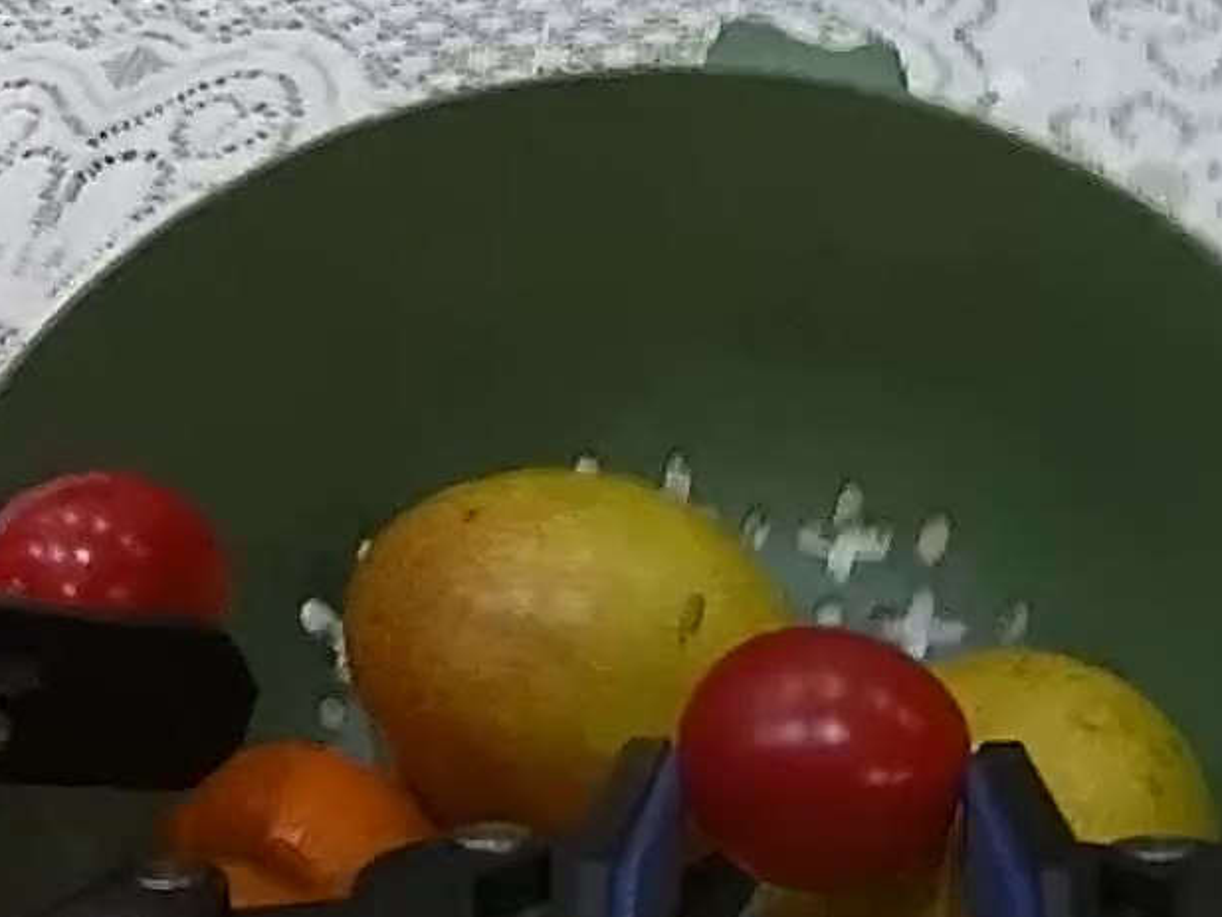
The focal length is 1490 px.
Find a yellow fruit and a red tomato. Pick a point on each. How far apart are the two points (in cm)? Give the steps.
Yellow fruit: at (535, 616), depth ≈ 19.5 cm
Red tomato: at (822, 751), depth ≈ 14.2 cm
Difference in the image plane ≈ 3.9 cm
Depth difference = 19.5 − 14.2 = 5.3 cm
Distance = √(difference in the image plane² + depth difference²) = √(3.9² + 5.3²) = 6.6 cm
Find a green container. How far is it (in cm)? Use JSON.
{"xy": [888, 331], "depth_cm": 24.7}
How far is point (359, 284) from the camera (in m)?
0.228
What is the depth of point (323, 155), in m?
0.218
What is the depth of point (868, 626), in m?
0.262
